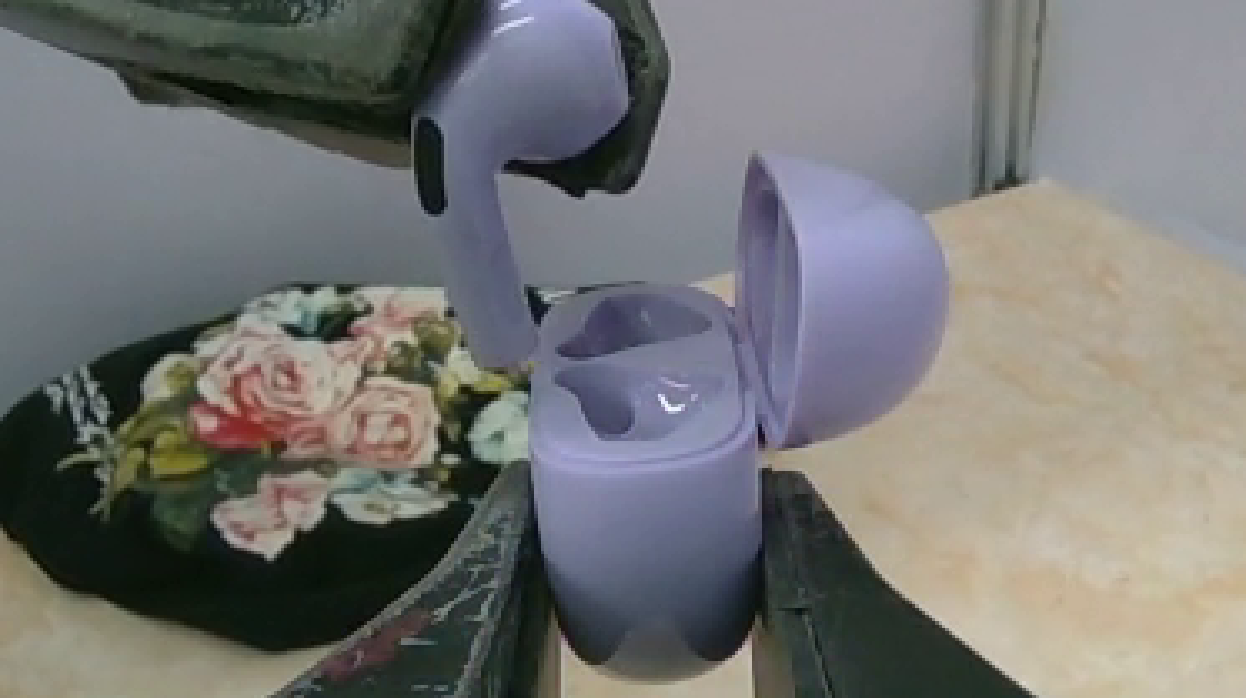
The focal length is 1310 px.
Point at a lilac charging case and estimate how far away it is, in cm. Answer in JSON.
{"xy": [659, 389], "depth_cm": 11.7}
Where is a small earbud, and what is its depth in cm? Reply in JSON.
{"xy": [532, 91], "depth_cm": 10.2}
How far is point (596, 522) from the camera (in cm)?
11.1
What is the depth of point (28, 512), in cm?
60.1
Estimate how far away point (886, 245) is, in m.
0.115
